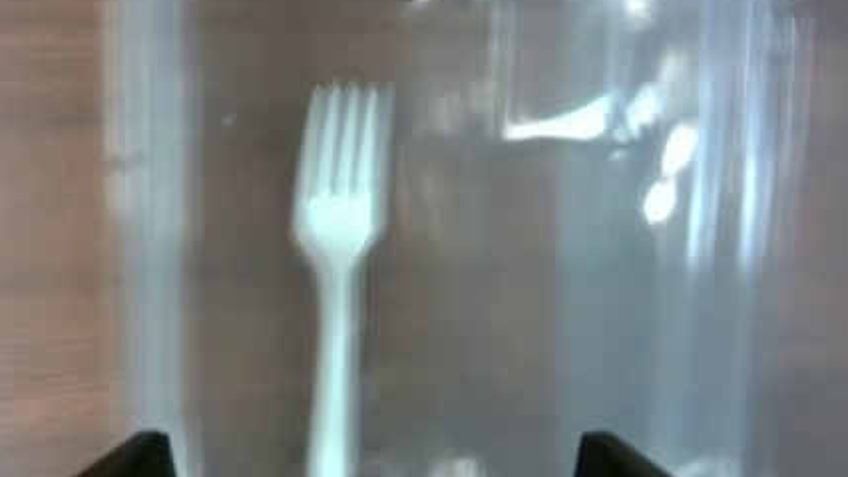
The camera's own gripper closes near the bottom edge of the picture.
Q: Is the white fork at (x=343, y=171) located on the left relative to the gripper in this image?
A: yes
Q: Please estimate how far the white fork at (x=343, y=171) lies ahead of the gripper tips along its pointing axis.
A: about 14.4 centimeters
